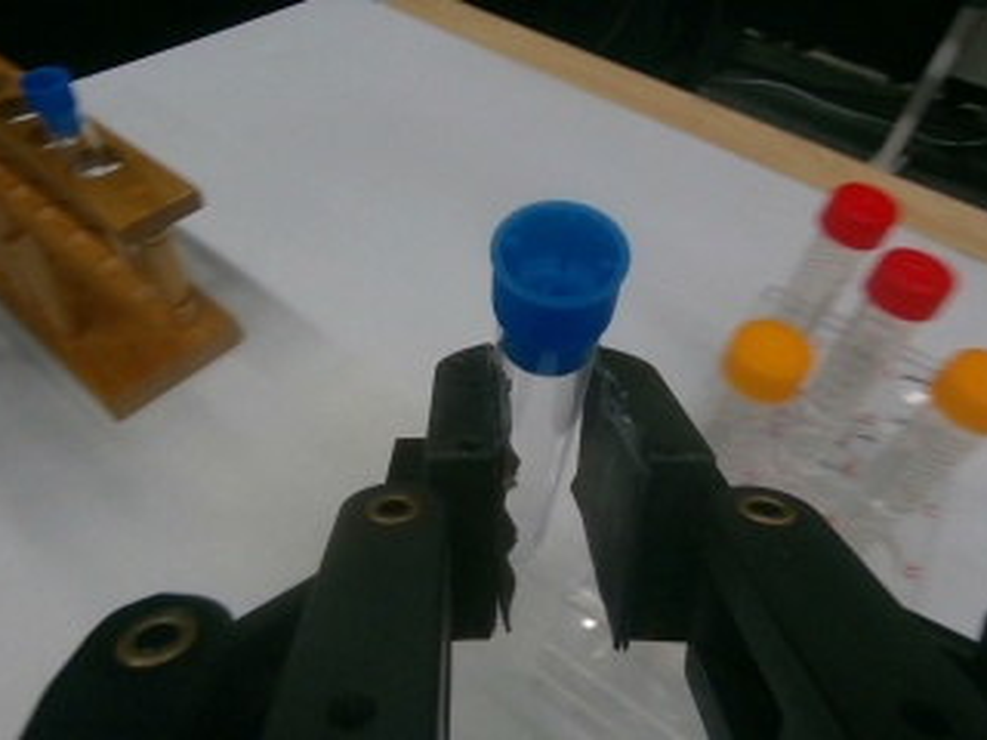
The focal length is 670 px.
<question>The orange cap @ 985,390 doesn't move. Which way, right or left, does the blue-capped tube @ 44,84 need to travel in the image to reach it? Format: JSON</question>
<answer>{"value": "right"}</answer>
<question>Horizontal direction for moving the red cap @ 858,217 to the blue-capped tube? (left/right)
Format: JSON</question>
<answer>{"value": "left"}</answer>
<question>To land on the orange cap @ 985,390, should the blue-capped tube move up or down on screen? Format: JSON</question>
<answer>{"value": "down"}</answer>
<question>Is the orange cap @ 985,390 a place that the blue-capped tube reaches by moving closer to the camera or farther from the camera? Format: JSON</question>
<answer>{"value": "closer"}</answer>
